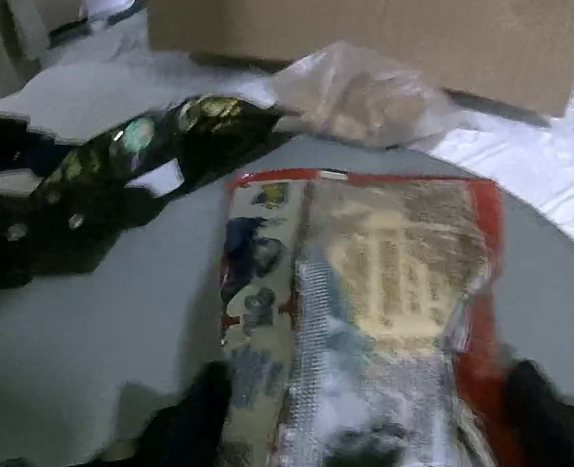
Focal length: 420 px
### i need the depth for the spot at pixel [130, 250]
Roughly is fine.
16 centimetres

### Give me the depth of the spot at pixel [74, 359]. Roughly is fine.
13 centimetres

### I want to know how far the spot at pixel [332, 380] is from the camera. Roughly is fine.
9 centimetres

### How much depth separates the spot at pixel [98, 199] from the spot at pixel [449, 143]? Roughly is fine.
3 centimetres

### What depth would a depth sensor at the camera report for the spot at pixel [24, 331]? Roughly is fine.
15 centimetres

